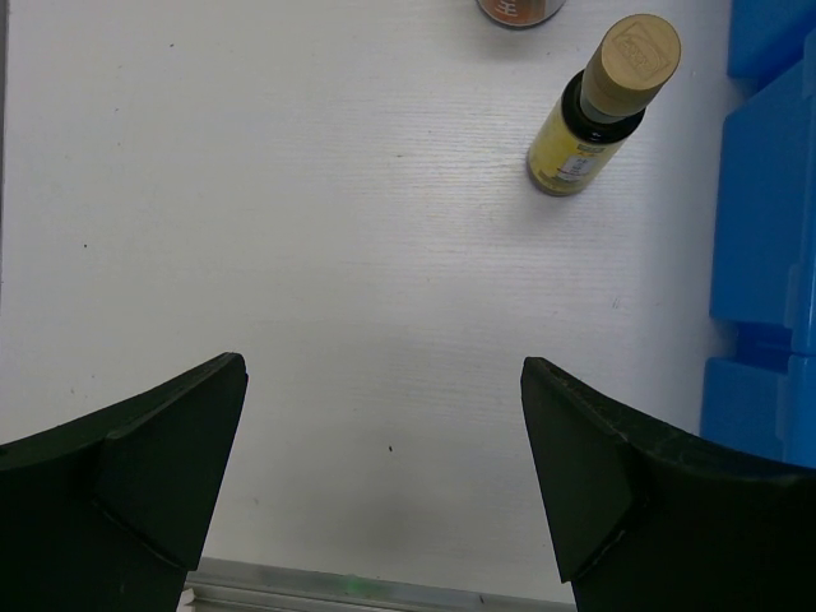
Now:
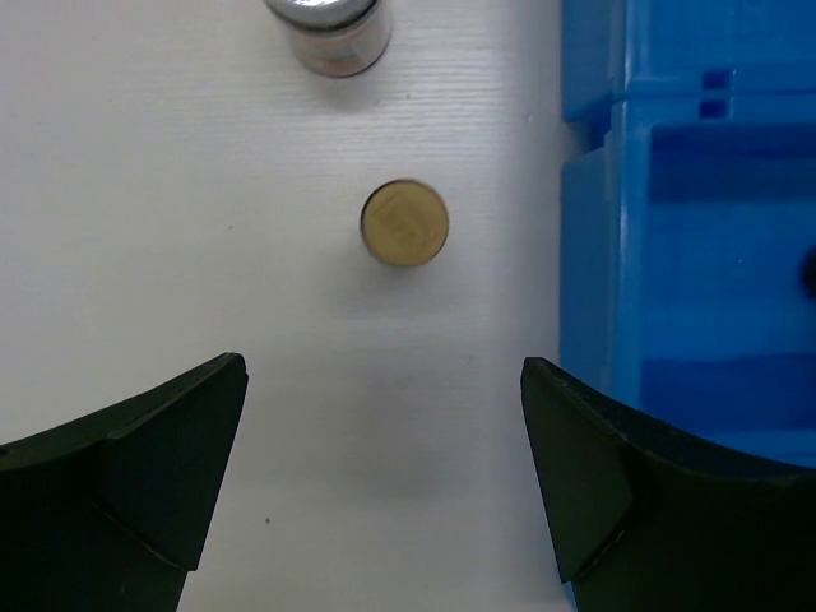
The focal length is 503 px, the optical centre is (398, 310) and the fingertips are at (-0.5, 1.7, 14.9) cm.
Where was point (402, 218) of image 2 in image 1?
[639, 46]
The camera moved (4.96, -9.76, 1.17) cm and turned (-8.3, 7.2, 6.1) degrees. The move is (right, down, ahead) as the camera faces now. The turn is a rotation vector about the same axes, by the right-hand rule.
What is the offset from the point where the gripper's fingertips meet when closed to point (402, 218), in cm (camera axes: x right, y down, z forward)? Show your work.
In image 1: (639, 46)
Lens distortion: small
Corrected for the turn = (639, 46) rotated by (8.3, -7.2, -6.1) degrees = (550, -62)
Disparity in y = -62 - 218 = -280 px
Pixels from centre = -62 - 310 = -372 px
Depth = (focal length * move down - pixels from centre * move ahead) / disparity = (503 * (-9.76) - (-372) * 1.17) / (-280) = (-4909.28 - (-435.24)) / (-280) = -4474.04 / (-280) = 16.0 cm
Right of the camera = (x - centre x) * depth / focal length = (402 - 398) * 16.0 / 503 = 0.1 cm
Down from the camera = (y - centre y) * depth / focal length = (218 - 310) * 16.0 / 503 = -2.9 cm
Offset = (right, down, depth) - fingertips = (0.1, -2.9, 16.0) - (-0.5, 1.7, 14.9) = (0.6, -4.6, 1.1) cm
Is that point where the fingertips would close? no
